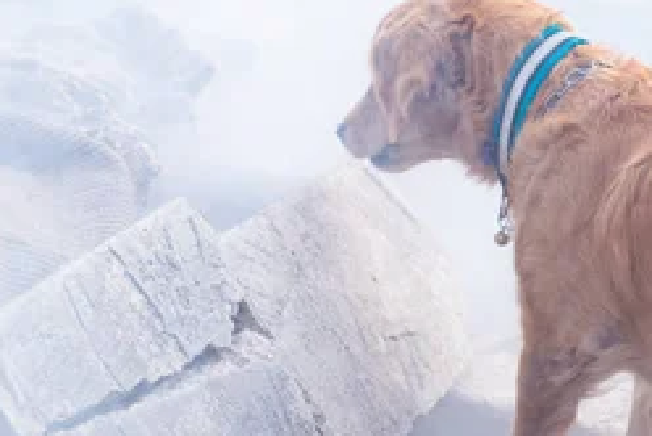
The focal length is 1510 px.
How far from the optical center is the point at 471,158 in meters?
5.29

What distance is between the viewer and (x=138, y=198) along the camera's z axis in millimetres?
5452

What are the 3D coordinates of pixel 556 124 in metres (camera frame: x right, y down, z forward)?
(0.73, -0.30, 4.74)

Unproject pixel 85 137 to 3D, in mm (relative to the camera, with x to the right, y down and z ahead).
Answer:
(-833, -280, 5400)

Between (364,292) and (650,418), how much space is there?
1216 mm

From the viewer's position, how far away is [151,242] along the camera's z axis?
4582 mm

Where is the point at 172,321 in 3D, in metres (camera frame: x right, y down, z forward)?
(-0.45, 0.31, 4.54)

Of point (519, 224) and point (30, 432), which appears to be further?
point (519, 224)

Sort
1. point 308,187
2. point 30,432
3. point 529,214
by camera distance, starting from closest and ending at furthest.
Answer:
point 30,432, point 529,214, point 308,187

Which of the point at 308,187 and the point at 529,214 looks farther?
the point at 308,187

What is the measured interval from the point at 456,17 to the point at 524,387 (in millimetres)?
1295

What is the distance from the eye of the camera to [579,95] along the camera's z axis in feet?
15.6

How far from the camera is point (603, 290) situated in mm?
4589

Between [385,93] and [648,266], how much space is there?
1.40 m

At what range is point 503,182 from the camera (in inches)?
200

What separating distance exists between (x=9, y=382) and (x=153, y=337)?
0.58 meters

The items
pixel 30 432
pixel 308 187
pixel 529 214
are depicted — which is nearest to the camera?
pixel 30 432

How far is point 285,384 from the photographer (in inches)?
189

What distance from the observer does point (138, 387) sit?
14.4 ft

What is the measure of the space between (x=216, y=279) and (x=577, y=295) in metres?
1.12

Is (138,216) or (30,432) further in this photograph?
(138,216)

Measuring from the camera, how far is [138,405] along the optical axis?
4322mm

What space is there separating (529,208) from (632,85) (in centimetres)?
51
